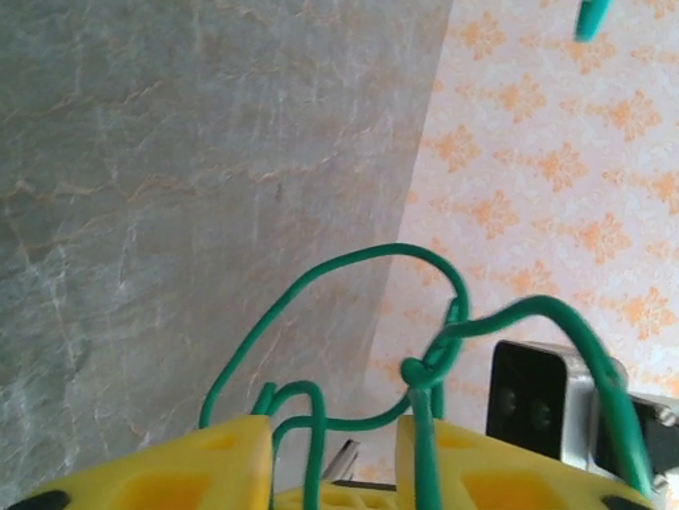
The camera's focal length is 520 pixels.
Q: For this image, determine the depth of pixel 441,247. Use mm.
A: About 642 millimetres.
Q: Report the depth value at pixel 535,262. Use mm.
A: About 615 millimetres.
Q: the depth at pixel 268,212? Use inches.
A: About 8.5 inches.
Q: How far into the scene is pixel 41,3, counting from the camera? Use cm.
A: About 9.3 centimetres.
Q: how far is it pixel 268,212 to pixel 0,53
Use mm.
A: About 133 millimetres.
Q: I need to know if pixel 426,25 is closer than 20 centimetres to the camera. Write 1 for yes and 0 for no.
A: 0
